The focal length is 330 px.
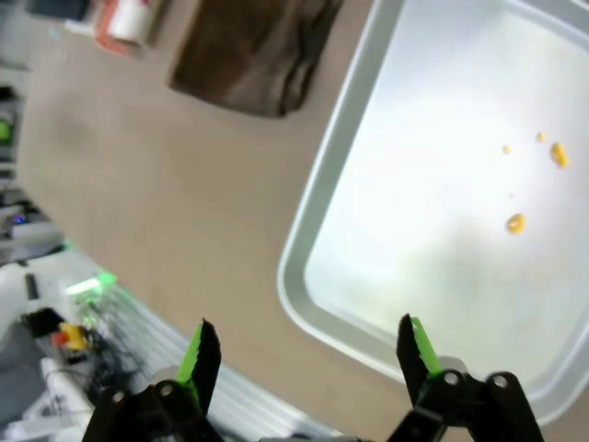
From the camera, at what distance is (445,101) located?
0.236 m

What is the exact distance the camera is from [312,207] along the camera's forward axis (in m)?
0.275

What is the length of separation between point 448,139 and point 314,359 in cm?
23.8

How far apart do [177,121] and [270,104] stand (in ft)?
0.433

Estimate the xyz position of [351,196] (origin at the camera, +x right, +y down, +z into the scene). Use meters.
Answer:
(0.047, -0.027, 0.278)

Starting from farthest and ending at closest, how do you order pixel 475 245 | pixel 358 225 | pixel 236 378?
pixel 236 378, pixel 358 225, pixel 475 245

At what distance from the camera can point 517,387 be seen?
7.8 centimetres

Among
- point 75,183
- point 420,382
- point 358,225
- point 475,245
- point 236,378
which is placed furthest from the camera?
point 236,378

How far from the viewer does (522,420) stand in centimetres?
6.5

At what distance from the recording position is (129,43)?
0.336 m

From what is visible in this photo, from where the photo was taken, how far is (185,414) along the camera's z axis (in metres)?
0.081

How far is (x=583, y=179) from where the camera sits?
0.193 meters

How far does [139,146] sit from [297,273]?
260 millimetres

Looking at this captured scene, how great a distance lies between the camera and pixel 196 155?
1.135 feet

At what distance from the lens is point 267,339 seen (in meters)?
0.338

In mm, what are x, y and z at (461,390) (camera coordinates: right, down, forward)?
(49, 48, 83)

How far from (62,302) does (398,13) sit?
2.617 ft

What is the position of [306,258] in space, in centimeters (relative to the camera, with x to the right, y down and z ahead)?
(1.0, 2.6, 29.5)

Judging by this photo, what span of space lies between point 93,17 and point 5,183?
75.95 inches

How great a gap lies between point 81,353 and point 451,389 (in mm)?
940

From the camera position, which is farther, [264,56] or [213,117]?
[213,117]

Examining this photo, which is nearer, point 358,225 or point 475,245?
point 475,245

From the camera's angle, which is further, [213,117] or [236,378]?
[236,378]
